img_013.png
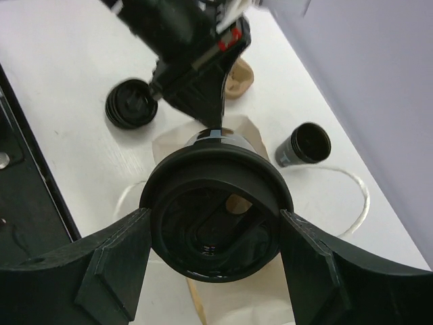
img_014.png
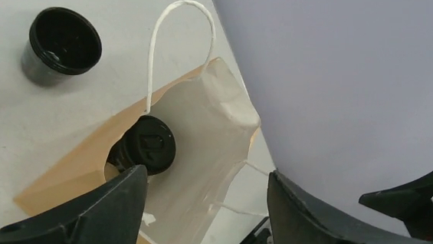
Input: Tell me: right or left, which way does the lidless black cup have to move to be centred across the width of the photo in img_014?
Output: right
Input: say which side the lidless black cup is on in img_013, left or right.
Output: right
